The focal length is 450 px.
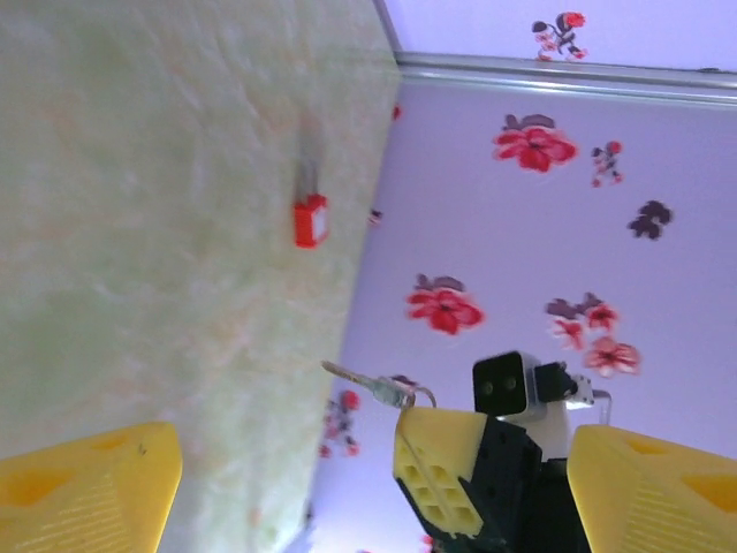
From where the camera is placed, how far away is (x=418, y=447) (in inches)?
8.49

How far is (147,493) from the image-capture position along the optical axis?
0.082 metres

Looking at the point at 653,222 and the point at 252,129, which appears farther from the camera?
the point at 653,222

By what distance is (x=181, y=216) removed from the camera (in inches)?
11.71

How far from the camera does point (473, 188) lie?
2.275 ft

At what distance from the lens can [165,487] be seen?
88 mm

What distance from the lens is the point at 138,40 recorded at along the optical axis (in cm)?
24.0

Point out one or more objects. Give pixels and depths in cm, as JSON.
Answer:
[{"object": "small red padlock", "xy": [309, 219], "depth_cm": 44.7}]

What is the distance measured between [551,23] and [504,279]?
1.121 feet

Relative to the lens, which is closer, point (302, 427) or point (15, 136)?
point (15, 136)

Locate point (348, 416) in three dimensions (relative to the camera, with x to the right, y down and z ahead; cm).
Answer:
(-3.2, 22.2, 71.7)

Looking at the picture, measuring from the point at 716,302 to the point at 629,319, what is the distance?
11.0 centimetres

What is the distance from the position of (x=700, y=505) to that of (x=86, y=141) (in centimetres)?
26.4

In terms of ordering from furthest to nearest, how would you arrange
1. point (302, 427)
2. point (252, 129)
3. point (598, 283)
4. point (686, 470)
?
point (598, 283), point (302, 427), point (252, 129), point (686, 470)

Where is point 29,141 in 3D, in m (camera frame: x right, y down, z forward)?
(-0.149, -0.059, 0.197)

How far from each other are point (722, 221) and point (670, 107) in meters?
0.173

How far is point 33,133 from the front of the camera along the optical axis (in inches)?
7.80

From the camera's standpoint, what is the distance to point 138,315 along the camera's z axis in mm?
279
